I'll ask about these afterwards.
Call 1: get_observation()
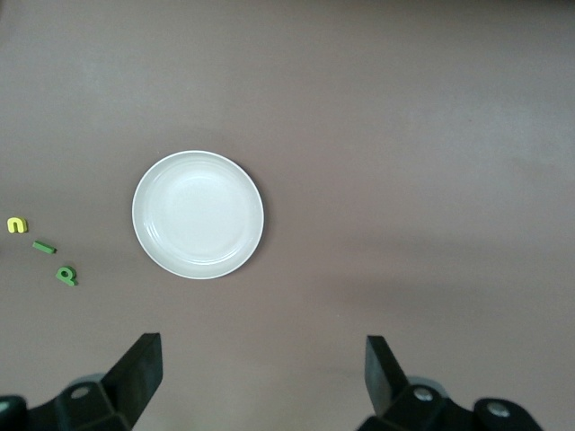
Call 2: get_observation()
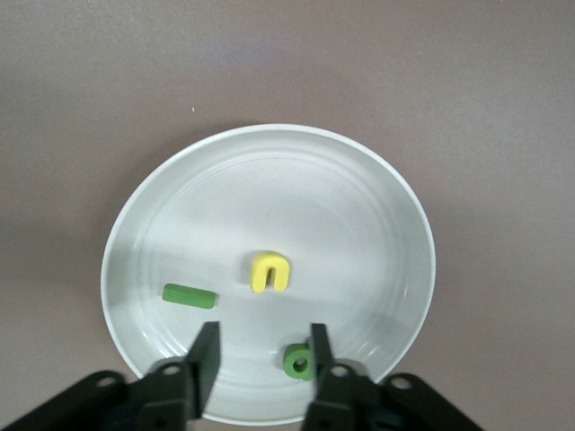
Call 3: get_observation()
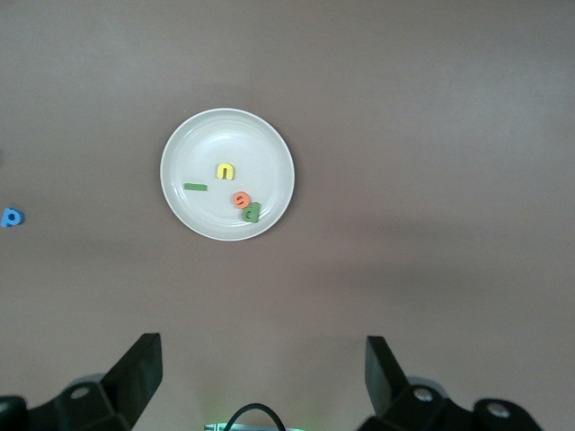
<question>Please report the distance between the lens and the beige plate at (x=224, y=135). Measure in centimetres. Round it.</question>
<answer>around 52 cm</answer>
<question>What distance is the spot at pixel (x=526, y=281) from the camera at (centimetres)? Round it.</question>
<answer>around 60 cm</answer>
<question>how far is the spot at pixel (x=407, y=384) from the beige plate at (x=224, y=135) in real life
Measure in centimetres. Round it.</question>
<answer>around 46 cm</answer>
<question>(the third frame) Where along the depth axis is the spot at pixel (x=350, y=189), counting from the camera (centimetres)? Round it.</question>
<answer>around 55 cm</answer>
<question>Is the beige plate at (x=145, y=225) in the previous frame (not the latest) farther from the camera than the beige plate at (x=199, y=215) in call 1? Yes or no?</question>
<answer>no</answer>
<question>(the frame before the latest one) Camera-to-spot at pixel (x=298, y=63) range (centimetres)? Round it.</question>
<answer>around 19 cm</answer>
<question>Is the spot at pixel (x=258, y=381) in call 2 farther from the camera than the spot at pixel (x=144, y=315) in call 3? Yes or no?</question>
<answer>no</answer>
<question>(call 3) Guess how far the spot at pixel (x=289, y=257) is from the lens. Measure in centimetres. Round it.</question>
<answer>around 58 cm</answer>
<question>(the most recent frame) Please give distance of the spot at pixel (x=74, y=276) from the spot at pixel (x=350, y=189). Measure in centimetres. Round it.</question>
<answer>around 48 cm</answer>
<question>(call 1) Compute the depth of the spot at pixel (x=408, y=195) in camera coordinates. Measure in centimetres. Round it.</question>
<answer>around 55 cm</answer>
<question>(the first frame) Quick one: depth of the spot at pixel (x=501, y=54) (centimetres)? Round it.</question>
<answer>around 51 cm</answer>
